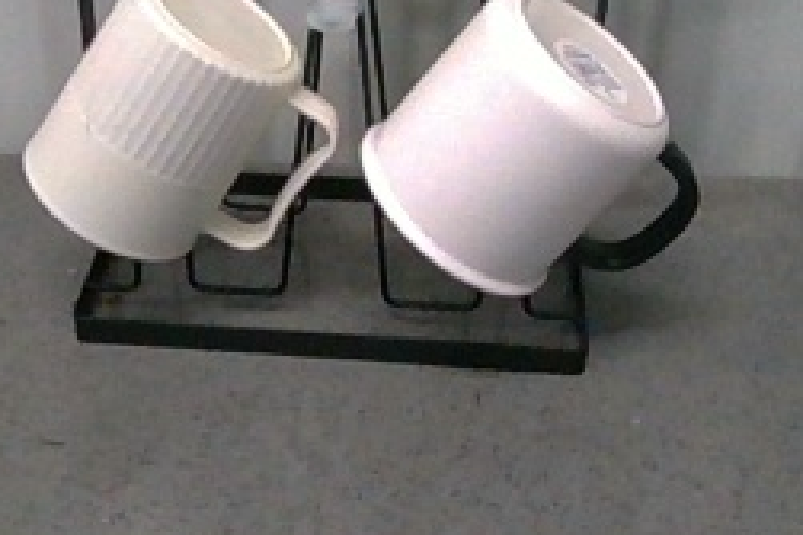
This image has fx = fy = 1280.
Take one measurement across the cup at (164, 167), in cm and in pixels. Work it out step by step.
Actual size ≈ 11.7 cm
Opposite edges: (109, 251), (267, 14)
Size in the image = √((267 - 109)² + (251 - 14)²) = 285 px
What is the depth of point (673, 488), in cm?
48.9
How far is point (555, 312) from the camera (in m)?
0.577
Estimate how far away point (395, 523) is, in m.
0.475
